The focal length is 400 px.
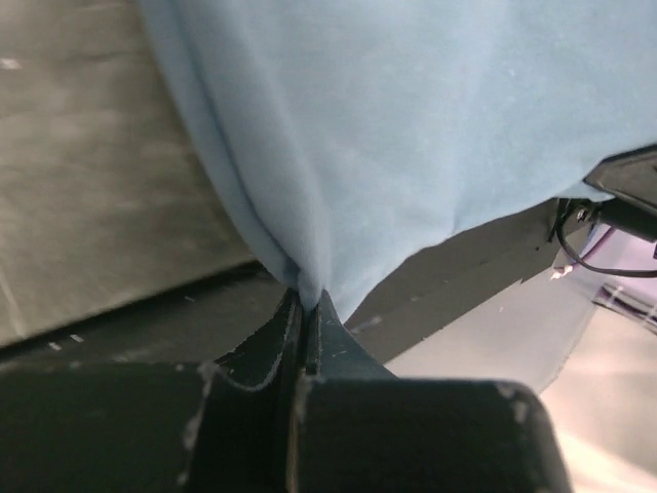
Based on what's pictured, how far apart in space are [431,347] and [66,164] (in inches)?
11.48

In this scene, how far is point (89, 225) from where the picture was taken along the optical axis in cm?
12.5

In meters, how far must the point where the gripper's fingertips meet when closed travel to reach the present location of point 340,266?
0.019

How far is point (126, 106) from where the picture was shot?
0.379 ft

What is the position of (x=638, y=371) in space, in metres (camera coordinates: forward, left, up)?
(0.705, -0.552, -0.217)

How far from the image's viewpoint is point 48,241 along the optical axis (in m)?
0.120

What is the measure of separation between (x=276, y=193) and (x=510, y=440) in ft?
0.355

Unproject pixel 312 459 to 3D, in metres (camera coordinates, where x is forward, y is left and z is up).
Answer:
(0.029, 0.001, -0.016)

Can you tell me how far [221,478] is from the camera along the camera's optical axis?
0.042 metres

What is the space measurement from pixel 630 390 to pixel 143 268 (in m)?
0.872

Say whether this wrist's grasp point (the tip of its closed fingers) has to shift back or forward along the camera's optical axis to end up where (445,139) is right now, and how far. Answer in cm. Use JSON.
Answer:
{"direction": "forward", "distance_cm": 2.9}

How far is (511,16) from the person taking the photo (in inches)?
6.84

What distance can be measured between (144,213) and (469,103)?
0.472ft

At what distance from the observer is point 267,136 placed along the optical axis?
0.124m

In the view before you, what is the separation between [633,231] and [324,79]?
38.9cm

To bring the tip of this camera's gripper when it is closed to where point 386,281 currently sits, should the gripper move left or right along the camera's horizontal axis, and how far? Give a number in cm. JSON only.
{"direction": "right", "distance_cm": 4.1}

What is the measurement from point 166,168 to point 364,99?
7.4 cm

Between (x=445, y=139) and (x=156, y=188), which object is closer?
(x=156, y=188)

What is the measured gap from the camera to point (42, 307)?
128mm

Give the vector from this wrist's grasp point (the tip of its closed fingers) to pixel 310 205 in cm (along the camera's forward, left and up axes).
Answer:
(-1.4, 0.0, 3.2)

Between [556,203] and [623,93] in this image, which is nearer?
[623,93]

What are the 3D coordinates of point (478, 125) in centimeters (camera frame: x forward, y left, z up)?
(19.1, -7.2, 5.9)

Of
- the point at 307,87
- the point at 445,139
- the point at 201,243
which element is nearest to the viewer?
the point at 307,87

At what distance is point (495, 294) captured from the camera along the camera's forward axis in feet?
1.201

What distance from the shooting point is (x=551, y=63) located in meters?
0.198

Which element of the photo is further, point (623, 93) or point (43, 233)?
point (623, 93)

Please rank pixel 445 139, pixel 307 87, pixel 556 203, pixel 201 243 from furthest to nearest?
pixel 556 203, pixel 445 139, pixel 201 243, pixel 307 87
